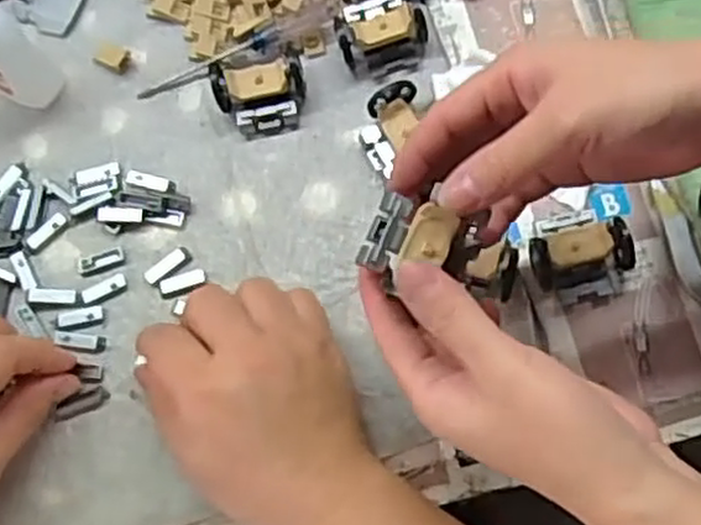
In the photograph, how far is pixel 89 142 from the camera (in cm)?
47.6

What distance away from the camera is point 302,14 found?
1.506 ft

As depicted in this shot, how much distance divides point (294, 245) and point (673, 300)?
0.197 meters

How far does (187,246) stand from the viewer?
0.453 meters

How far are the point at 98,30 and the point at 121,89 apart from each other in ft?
0.137

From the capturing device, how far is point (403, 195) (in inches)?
13.31

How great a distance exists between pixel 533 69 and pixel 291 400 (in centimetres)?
17.2

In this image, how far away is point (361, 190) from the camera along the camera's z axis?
0.445m

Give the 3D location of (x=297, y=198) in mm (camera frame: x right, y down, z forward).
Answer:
(-27, -34, 453)

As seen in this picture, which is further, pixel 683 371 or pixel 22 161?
pixel 22 161

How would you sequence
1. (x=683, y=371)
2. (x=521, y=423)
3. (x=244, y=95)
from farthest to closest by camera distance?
(x=244, y=95)
(x=683, y=371)
(x=521, y=423)

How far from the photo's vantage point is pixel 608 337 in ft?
1.341

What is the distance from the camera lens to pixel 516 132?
29.6 centimetres

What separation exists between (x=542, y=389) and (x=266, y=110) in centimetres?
24.2

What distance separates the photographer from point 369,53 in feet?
1.503

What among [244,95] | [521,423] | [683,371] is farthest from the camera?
[244,95]

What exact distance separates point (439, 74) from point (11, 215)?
9.44 inches

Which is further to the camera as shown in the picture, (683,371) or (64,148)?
(64,148)

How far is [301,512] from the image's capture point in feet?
1.142

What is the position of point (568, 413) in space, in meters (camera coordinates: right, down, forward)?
(0.075, 0.052, 0.280)

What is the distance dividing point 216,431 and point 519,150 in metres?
0.168

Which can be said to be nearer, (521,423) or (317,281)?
(521,423)

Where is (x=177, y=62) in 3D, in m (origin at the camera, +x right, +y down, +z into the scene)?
(-0.095, -0.112, 0.482)
